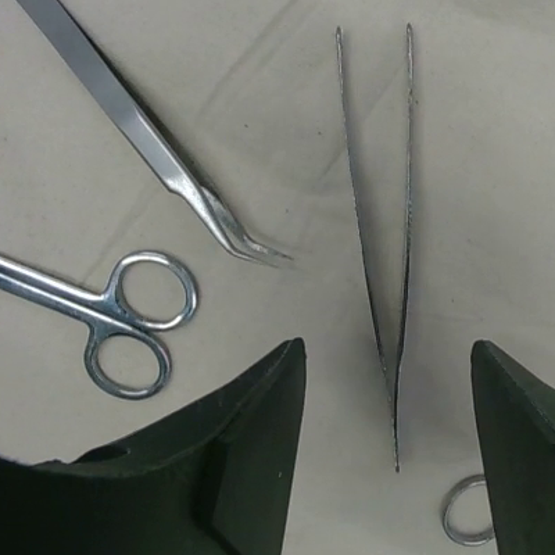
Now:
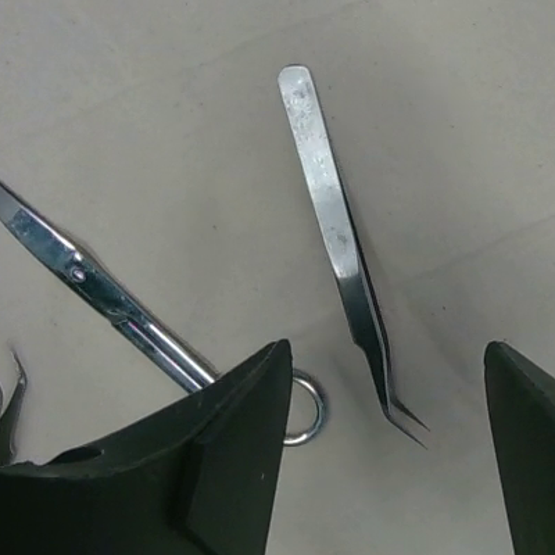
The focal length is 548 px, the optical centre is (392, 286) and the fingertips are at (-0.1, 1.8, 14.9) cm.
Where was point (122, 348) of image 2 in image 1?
out of view
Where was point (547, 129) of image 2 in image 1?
out of view
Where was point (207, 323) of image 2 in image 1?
[47, 240]
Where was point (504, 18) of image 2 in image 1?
out of view
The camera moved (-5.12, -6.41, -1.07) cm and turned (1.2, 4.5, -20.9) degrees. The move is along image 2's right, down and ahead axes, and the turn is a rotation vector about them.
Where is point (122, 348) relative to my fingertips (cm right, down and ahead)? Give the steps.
Match in image 1: out of view, so can't triangulate
Depth by eye ≈ 17.5 cm
Right of the camera = (x − centre x) × depth / focal length = (122 − 392) × 17.5 / 548 = -8.6 cm
Down from the camera = (y − centre y) × depth / focal length = (348 − 286) × 17.5 / 548 = 2.0 cm
Offset = (right, down, depth) − fingertips = (-8.6, 2.0, 17.5) − (-0.1, 1.8, 14.9) = (-8.5, 0.2, 2.6) cm
Would the fingertips close on that exact spot? no
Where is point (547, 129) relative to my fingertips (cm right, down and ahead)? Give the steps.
Match in image 1: out of view, so can't triangulate
Depth by eye ≈ 15.7 cm
Right of the camera = (x − centre x) × depth / focal length = (547 − 392) × 15.7 / 548 = 4.4 cm
Down from the camera = (y − centre y) × depth / focal length = (129 − 286) × 15.7 / 548 = -4.5 cm
Offset = (right, down, depth) − fingertips = (4.4, -4.5, 15.7) − (-0.1, 1.8, 14.9) = (4.5, -6.3, 0.8) cm
Would the fingertips close on that exact spot? no
